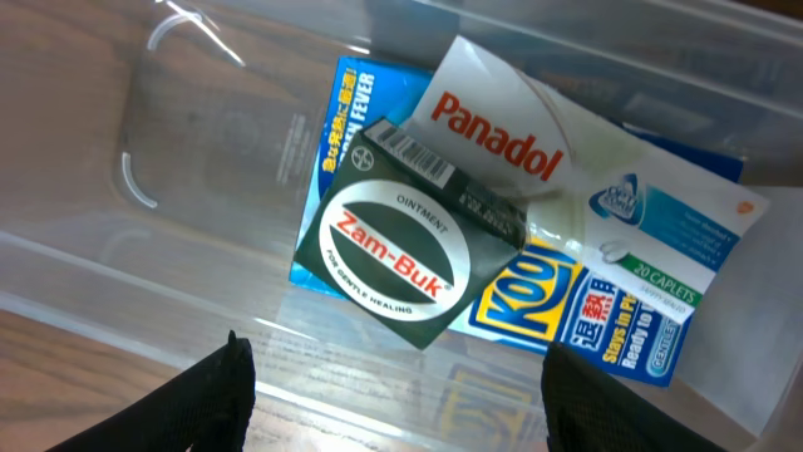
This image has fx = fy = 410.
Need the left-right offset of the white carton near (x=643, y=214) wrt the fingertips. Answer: 86 millimetres to the right.
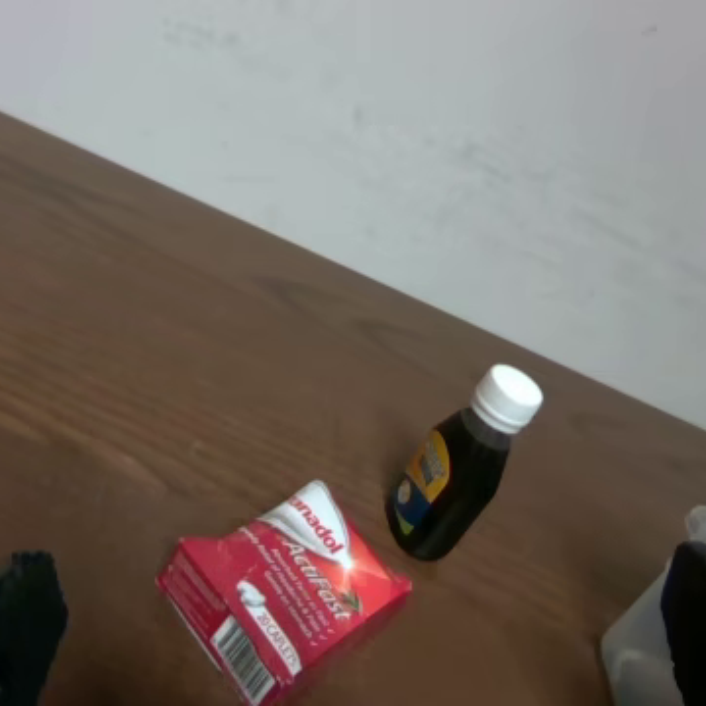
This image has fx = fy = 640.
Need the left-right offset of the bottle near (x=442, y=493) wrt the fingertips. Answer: 48 millimetres to the right.
